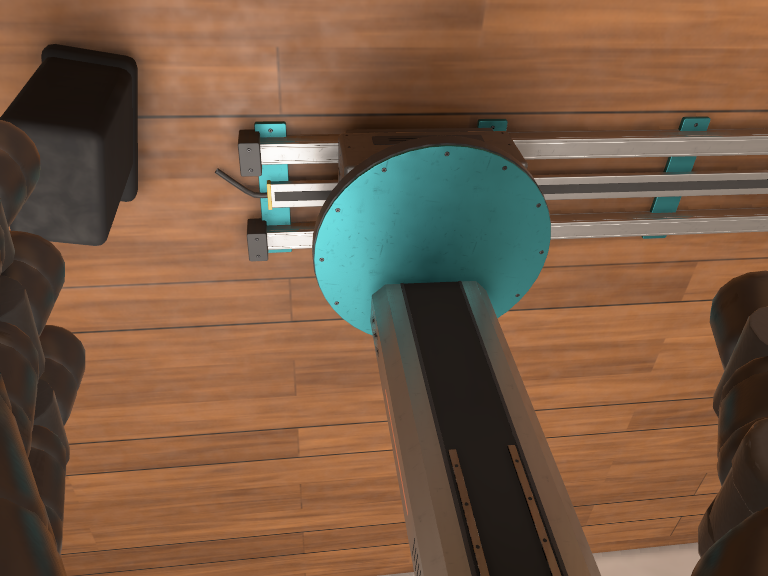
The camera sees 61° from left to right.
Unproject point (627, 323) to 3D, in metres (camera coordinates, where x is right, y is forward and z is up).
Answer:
(0.639, 1.725, -0.093)

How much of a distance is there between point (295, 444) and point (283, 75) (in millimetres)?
1059

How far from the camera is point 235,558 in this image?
217.8cm

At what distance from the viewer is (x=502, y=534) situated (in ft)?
2.709

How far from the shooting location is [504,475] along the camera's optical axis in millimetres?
896

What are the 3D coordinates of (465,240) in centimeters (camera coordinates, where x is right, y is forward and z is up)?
(14.6, 117.5, 8.5)

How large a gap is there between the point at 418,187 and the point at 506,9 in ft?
1.243

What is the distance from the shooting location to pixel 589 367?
5.953ft

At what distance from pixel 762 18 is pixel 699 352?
921 mm

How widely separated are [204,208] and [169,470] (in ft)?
2.877

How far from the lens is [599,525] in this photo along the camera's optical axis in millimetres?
2358

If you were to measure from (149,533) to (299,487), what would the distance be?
496 mm

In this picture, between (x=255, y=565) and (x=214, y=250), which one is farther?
(x=255, y=565)

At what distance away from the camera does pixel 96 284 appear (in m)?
1.429

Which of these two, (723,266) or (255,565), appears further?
(255,565)

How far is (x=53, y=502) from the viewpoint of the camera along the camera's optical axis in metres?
0.109

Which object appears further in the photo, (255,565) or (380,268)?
(255,565)

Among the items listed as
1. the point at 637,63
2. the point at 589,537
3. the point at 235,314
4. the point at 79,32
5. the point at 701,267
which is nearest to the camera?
the point at 79,32

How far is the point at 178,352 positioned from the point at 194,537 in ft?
2.644

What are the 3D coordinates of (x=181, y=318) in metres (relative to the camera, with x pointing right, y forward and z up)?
(-0.468, 1.518, -0.070)

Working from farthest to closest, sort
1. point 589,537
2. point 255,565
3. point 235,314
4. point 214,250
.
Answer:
point 589,537
point 255,565
point 235,314
point 214,250

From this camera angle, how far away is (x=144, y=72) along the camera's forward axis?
1.163 meters

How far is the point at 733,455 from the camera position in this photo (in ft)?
0.322
